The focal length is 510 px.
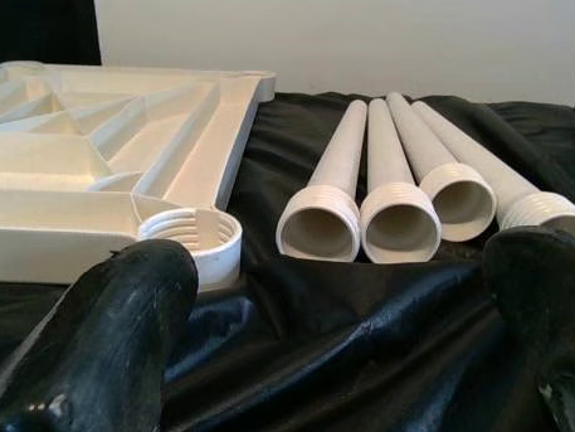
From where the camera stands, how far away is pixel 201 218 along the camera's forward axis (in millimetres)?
290

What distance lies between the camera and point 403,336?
23.2cm

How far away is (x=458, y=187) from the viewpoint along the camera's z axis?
1.137 feet

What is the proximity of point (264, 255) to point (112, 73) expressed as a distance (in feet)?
1.625

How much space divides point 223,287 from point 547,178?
0.279 meters

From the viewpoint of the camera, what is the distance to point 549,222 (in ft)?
0.951

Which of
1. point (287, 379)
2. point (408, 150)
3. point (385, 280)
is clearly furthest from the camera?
point (408, 150)

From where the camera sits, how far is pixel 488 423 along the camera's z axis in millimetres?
182

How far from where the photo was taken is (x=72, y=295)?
0.073 meters

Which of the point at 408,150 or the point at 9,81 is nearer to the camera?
the point at 408,150

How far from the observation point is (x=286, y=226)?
0.298 m

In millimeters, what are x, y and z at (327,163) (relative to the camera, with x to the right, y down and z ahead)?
(30, -41, 387)

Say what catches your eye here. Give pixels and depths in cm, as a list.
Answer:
- legs (383, 205): 30.4 cm

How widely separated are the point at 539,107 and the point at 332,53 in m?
0.313

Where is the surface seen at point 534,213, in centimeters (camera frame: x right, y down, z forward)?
(14.3, -0.2, 29.1)

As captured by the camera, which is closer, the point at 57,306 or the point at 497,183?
the point at 57,306

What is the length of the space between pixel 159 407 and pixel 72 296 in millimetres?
23

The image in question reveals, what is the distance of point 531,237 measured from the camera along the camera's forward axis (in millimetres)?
86
